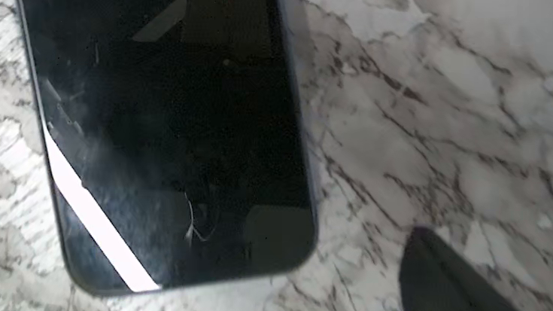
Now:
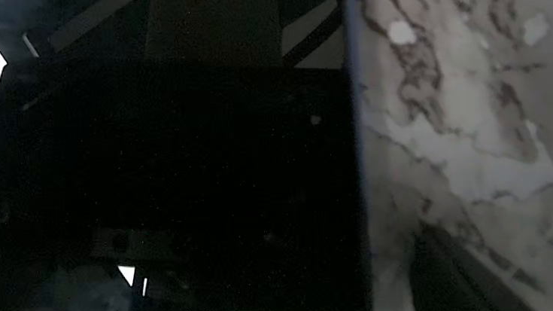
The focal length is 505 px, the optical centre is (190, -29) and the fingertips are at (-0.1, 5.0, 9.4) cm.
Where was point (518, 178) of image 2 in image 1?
[397, 22]
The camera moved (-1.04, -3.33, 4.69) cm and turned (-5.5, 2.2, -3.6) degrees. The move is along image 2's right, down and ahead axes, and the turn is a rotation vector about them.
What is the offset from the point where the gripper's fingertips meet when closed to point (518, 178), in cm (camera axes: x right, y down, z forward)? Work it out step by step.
Same point in image 1: (397, 22)
Lens distortion: small
Corrected for the turn = (397, 22) rotated by (5.5, -2.2, 3.6) degrees = (371, -15)
Shift in y = -15 − 178 = -193 px
Pixels from centre = -15 − (-29) = 14 px
Depth = (focal length × move down − pixels from centre × move ahead) ÷ shift = (505 × (-3.33) − 14 × 4.69) ÷ (-193) = (-1681.65 − 65.66) ÷ (-193) = -1747.31 ÷ (-193) = 9.1 cm
Right of the camera ≈ 5.9 cm
Down from the camera ≈ 3.5 cm
Offset = (right, down, depth) − fingertips = (5.9, 3.5, 9.1) − (-0.1, 5.0, 9.4) = (6.0, -1.5, -0.3) cm
If I closed now, would that point be between the fingertips? no
